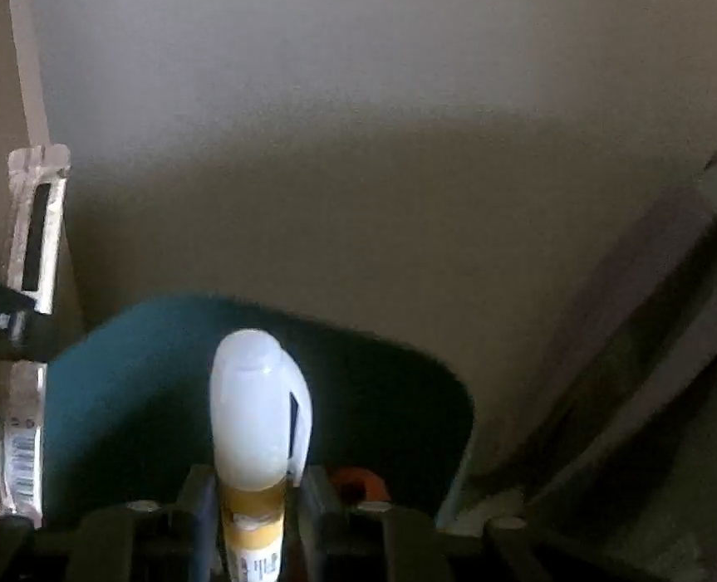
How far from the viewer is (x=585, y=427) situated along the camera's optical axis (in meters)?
0.432

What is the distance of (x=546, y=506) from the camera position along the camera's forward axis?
1.353 ft

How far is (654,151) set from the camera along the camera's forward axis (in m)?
0.477

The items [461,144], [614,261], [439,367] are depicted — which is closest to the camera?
[439,367]

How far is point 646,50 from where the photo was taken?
444mm

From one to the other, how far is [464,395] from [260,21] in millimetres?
401

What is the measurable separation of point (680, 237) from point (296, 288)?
396 mm

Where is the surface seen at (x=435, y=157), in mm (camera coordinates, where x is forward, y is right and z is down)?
(543, 70, -118)

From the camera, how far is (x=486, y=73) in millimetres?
497

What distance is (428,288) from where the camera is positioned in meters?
0.602

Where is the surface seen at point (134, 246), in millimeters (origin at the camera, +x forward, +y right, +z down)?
(690, -256, -54)

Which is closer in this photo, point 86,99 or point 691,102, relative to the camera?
point 691,102

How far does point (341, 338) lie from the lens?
0.348 meters

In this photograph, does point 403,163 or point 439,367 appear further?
point 403,163

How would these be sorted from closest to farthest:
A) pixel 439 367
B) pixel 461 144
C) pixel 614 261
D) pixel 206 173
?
pixel 439 367 → pixel 614 261 → pixel 461 144 → pixel 206 173

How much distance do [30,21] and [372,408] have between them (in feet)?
1.665

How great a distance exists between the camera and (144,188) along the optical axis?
2.132 ft

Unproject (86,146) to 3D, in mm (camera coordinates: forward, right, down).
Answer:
(646, -300, -167)

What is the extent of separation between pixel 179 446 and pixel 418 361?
0.615 feet

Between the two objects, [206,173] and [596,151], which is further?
[206,173]

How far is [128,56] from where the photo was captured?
1.908ft

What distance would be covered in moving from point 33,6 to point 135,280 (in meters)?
0.349

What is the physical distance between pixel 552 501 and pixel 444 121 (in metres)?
0.319
